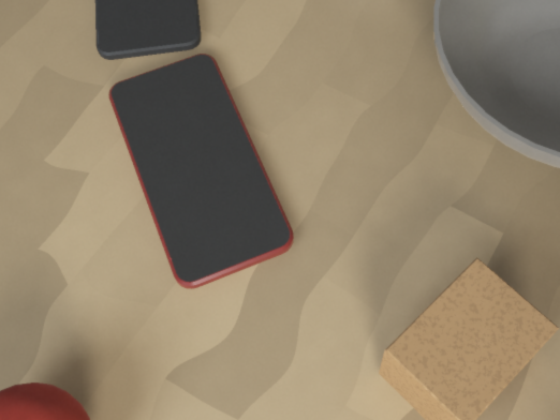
> how far the spot at (115, 228) from the phone located at (200, 171)
No need to be exact.
6 centimeters.
> So how much further back is the phone located at (200, 171) than the spot at (458, 386), then? No need to be exact.
10 centimeters.
> Could you tell me how far apart the box located at (465, 349) and the spot at (406, 205) really are? No need to be exact.
11 centimeters.
> Tell me the distance from the viewpoint to the box located at (465, 349). No need to be exact.
39 centimeters.
